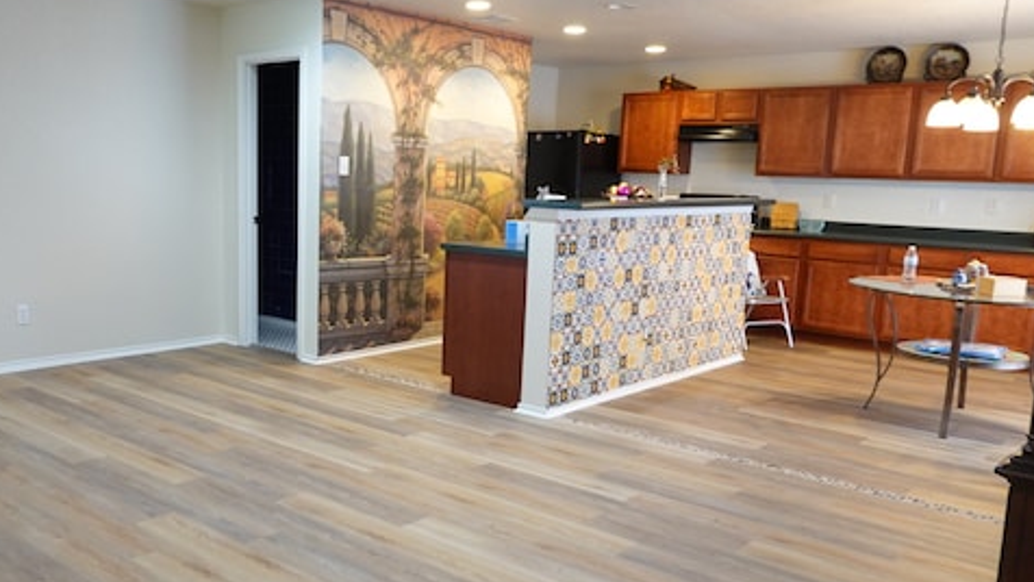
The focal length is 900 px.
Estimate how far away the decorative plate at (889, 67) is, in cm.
708.6
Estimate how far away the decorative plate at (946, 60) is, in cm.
680.5
